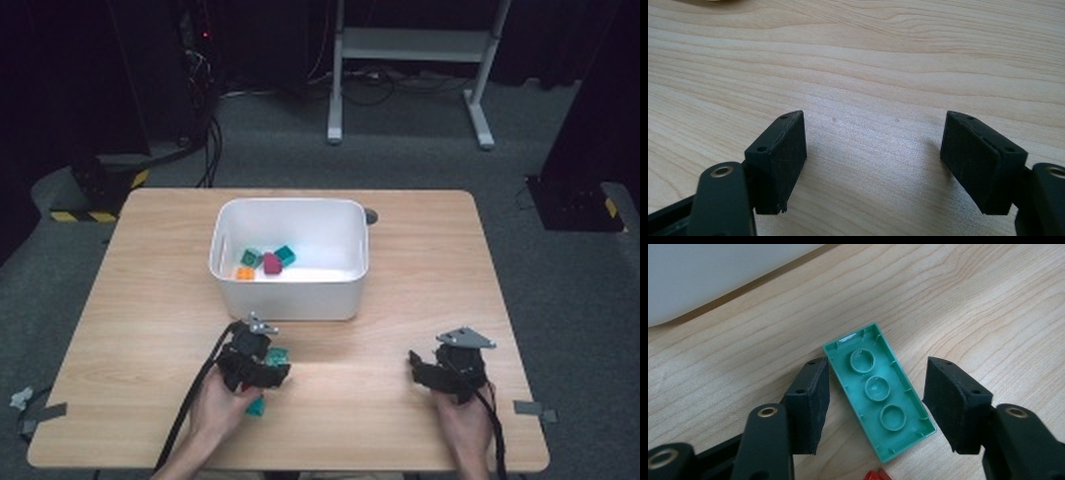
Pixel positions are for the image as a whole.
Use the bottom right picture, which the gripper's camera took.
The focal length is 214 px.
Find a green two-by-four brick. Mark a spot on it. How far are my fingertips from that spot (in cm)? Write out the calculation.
Where the fingertips would meet: at (874, 376), depth ≈ 11.4 cm
Green two-by-four brick: at (879, 392), depth ≈ 11.0 cm
Ahead = object depth - fingertip depth = 11.0 - 11.4 = -0.4 cm
Right of the fingertips ≈ 0.2 cm
Down from the fingertips ≈ 0.8 cm
Distance = sqrt(ahead^2 + right^2 + down^2) = sqrt((-0.4)^2 + 0.2^2 + 0.8^2) = 0.9 cm
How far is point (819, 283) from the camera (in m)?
0.133
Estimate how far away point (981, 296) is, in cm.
14.2
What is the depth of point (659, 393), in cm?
10.9
